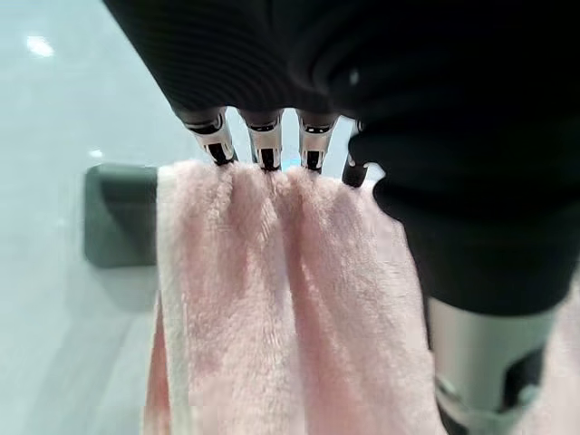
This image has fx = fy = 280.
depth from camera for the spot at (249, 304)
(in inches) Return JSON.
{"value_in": 5.9}
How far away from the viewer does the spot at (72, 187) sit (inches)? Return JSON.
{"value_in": 7.7}
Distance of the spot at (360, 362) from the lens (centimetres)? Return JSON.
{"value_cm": 16.5}
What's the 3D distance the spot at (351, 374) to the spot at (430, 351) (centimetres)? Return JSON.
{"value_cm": 9.0}
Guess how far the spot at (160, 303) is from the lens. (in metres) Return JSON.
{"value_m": 0.139}
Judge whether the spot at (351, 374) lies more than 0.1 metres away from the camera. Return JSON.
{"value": true}
